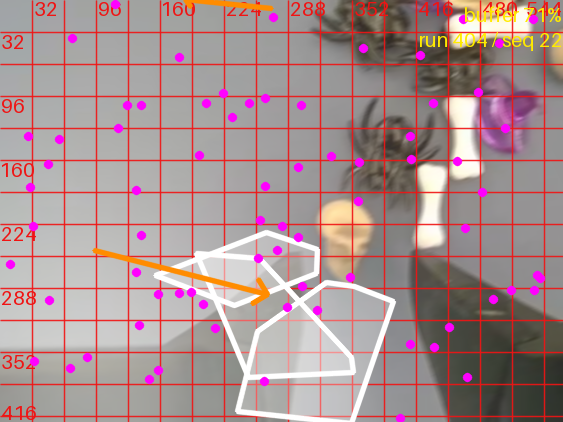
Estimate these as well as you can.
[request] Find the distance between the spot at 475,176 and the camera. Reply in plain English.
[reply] Looking through the camera, the spot at 475,176 is about 11.1 centimeters away.
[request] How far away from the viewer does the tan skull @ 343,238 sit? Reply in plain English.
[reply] The distance from the camera to the tan skull @ 343,238 is 10.7 centimeters.
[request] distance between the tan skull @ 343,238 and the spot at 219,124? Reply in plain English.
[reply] A string stretched from the tan skull @ 343,238 to the spot at 219,124 would measure 5.4 centimeters.
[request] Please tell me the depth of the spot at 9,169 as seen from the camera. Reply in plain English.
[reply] The distance between the lens and the spot at 9,169 is 13.5 centimeters.
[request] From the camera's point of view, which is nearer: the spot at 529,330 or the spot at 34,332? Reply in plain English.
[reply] In this photo, of the spot at 529,330 and the spot at 34,332, the one closer to the camera is the spot at 529,330.
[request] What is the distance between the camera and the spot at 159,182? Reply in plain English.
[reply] The distance between the camera and the spot at 159,182 comes out to 12.6 centimeters.
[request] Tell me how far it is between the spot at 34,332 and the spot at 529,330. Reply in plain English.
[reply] The distance of the spot at 34,332 from the spot at 529,330 is about 14.5 centimeters.
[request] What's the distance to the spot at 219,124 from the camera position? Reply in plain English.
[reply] The spot at 219,124 has a depth from the camera of 12.3 centimeters.
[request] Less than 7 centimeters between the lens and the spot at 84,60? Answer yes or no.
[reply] no
